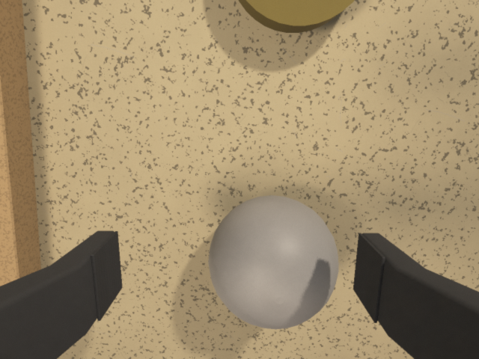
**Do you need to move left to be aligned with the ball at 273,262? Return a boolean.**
false

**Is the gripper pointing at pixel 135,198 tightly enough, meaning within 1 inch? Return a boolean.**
false

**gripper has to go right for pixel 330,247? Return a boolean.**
true

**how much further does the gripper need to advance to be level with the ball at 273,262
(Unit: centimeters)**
1.2 centimeters

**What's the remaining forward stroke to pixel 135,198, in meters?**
0.075 meters

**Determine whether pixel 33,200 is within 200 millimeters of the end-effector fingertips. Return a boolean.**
true

